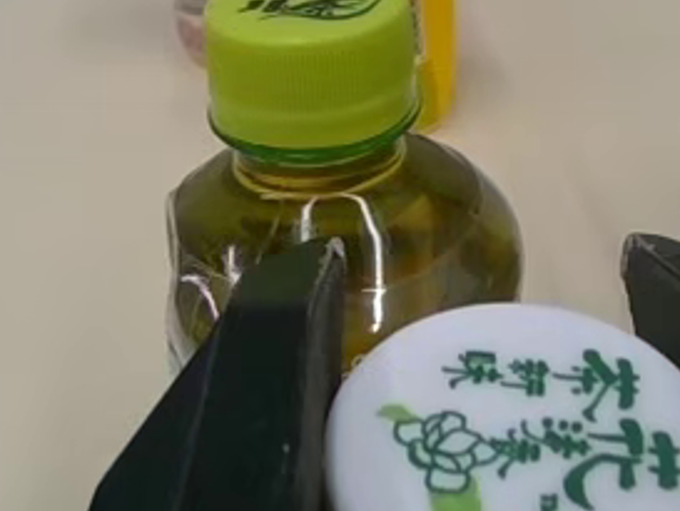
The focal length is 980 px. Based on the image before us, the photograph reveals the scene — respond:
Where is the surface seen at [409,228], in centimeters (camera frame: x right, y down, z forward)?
(1.0, -0.4, 14.2)

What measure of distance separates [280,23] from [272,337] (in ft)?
0.206

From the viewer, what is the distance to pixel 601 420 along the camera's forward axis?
0.073 metres

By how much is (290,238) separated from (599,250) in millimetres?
209

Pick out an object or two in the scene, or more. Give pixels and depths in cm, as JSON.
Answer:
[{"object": "white-capped bottle", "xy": [526, 502], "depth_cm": 6.9}]

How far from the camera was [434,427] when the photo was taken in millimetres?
74

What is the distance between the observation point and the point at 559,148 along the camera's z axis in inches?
14.81

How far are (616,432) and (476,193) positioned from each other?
8.7 centimetres

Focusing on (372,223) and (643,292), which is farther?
(372,223)

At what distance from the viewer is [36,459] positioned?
0.279 meters

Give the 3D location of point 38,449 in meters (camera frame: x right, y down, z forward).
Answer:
(-0.083, 0.053, 0.282)

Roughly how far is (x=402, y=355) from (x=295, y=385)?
11 mm

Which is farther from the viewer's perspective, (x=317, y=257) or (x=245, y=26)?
(x=245, y=26)

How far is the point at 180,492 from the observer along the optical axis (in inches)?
2.57

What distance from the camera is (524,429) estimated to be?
0.240ft

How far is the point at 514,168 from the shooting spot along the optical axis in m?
0.368

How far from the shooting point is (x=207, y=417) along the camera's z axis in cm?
7.1
